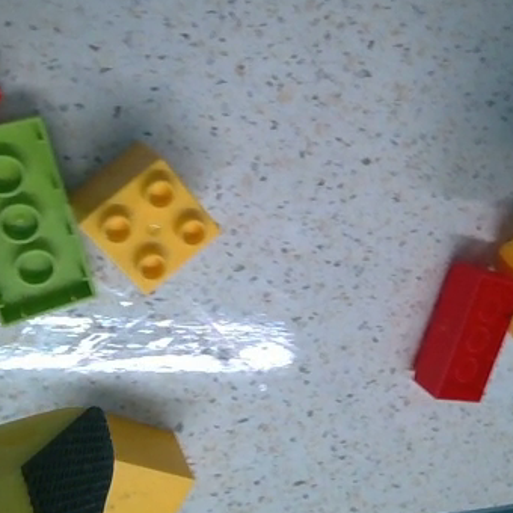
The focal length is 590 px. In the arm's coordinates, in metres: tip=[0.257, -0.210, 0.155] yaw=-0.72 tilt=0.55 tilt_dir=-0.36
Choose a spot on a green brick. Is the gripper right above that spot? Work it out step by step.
Green brick: pixel (8, 195)
Going straight down, the gripper lands at: (162, 252)
Offset right in the picture ≈ -0.041 m
Offset up in the picture ≈ 0.018 m
Picture right, in the arm's axes = (cos(yaw), sin(yaw)) = (cos(-0.72), sin(-0.72)) = (0.752, -0.659)
Picture up, in the arm's axes = (-sin(yaw), cos(yaw)) = (0.659, 0.752)
Move = offset right × picture right + offset up × picture up = -0.041 × (0.752, -0.659) + 0.018 × (0.659, 0.752) = (-0.019, 0.041) m
New position = tip + move = (0.257, -0.210) + (-0.019, 0.041) = (0.238, -0.169) m
Length of the move = √((-0.019)² + 0.041²) = 0.045 m
Lined up (within 0.02 m)? 0.045 ≥ 0.02, so no
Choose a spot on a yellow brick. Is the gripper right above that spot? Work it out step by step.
Yellow brick: pixel (135, 208)
Going straight down, the gripper lands at: (162, 252)
Offset right in the picture ≈ -0.008 m
Offset up in the picture ≈ 0.015 m
Picture right, in the arm's axes = (cos(yaw), sin(yaw)) = (cos(-0.72), sin(-0.72)) = (0.752, -0.659)
Picture up, in the arm's axes = (-sin(yaw), cos(yaw)) = (0.659, 0.752)
Move = offset right × picture right + offset up × picture up = -0.008 × (0.752, -0.659) + 0.015 × (0.659, 0.752) = (0.004, 0.017) m
New position = tip + move = (0.257, -0.210) + (0.004, 0.017) = (0.261, -0.193) m
Length of the move = √(0.004² + 0.017²) = 0.017 m
Lined up (within 0.02 m)? 0.017 < 0.02, so yes
